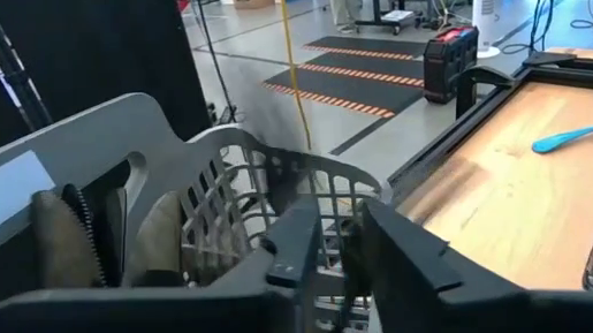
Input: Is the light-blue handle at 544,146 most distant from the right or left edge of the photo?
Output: left
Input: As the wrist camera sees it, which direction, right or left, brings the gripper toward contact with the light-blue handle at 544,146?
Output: right
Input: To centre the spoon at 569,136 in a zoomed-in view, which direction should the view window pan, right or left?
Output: right
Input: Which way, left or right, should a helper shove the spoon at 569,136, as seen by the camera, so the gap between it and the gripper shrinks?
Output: left
